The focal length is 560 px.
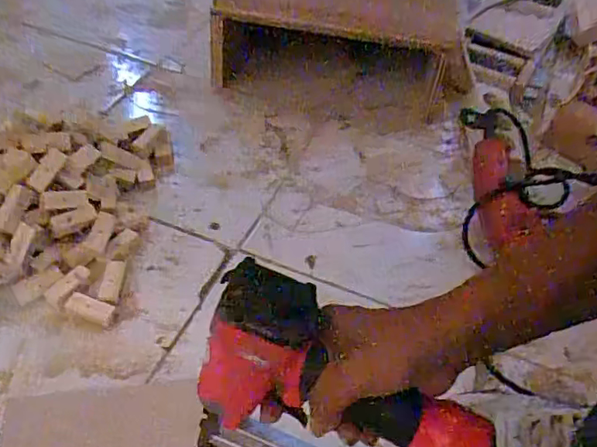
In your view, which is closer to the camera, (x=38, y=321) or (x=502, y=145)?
(x=38, y=321)

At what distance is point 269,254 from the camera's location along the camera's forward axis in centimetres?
67.7

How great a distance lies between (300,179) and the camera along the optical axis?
0.773 meters

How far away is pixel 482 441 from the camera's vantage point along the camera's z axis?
1.276 ft

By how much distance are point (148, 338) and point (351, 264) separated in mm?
253

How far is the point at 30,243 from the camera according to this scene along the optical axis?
609 mm

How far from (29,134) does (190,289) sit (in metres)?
0.257

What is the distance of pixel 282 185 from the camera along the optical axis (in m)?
0.765

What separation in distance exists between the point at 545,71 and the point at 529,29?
0.359 ft

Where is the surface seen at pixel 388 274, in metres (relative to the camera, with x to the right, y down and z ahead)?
(0.107, 0.062, 0.677)

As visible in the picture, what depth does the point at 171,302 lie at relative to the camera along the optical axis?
61.5 centimetres

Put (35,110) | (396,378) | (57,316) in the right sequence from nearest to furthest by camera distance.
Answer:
(396,378)
(57,316)
(35,110)

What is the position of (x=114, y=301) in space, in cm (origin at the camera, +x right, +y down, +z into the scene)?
(-19.9, 8.5, 59.6)

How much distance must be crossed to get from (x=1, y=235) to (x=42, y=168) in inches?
3.48

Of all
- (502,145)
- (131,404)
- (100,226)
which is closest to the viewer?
(131,404)

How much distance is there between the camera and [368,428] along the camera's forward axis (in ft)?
1.214

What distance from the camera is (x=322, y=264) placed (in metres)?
0.678

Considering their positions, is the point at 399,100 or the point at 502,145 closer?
the point at 502,145

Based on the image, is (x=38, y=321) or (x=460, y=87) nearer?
(x=38, y=321)

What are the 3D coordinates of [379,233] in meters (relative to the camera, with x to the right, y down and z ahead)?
(0.101, 0.013, 0.715)

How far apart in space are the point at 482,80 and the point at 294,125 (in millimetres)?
302

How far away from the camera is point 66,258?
0.616 m

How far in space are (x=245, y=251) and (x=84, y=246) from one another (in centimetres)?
18.5
